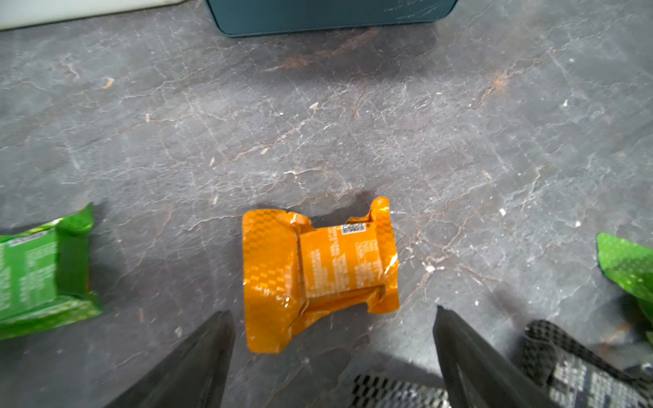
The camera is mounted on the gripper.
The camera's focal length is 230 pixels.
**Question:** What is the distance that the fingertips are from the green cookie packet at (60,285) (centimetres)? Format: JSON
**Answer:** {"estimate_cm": 12.7}

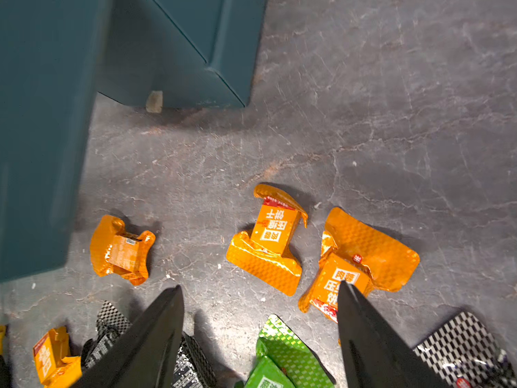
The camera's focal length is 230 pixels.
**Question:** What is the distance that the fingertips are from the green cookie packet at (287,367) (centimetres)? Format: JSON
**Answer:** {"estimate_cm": 13.3}

